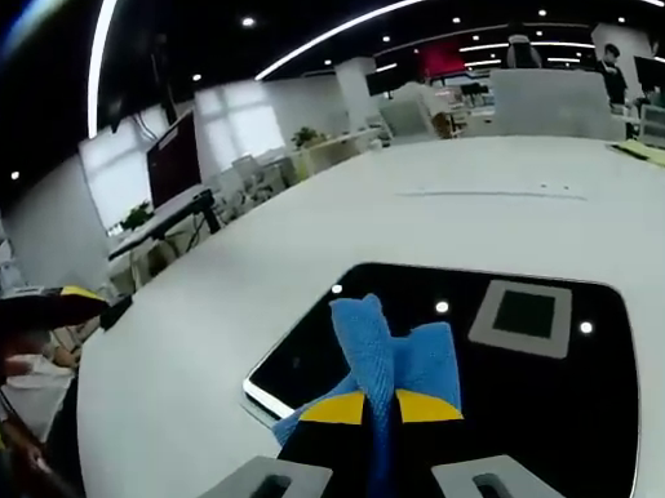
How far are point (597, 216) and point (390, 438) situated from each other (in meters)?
0.294

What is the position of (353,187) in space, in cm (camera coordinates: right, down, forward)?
(4.0, -12.4, 53.7)

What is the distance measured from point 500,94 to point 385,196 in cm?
71.6

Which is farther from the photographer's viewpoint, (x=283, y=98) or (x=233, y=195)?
(x=283, y=98)

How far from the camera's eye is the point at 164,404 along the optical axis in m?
0.160

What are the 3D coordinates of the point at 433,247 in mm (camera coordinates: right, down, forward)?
(92, -3, 235)

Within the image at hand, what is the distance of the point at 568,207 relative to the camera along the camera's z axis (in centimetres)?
21.4

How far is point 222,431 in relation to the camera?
12.8 centimetres

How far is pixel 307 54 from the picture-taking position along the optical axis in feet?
13.519

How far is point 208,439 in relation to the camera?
0.124m

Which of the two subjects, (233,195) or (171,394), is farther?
(233,195)

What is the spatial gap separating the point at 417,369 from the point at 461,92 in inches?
115.61

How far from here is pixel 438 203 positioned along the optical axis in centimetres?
32.6

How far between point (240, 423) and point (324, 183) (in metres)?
0.610

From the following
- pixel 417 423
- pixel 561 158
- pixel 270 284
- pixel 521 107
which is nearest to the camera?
pixel 417 423

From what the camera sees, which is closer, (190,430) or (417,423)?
(417,423)

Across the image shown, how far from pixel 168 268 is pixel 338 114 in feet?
18.462

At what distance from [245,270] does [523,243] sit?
1.024 feet

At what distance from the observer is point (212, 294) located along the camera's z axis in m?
0.307

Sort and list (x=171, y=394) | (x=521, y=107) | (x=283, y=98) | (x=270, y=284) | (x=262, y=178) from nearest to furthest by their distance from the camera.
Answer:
1. (x=171, y=394)
2. (x=270, y=284)
3. (x=521, y=107)
4. (x=262, y=178)
5. (x=283, y=98)

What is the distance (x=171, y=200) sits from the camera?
0.692 meters

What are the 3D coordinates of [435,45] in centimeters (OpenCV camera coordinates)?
(92.4, -206.3, 199.0)

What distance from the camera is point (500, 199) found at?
281mm
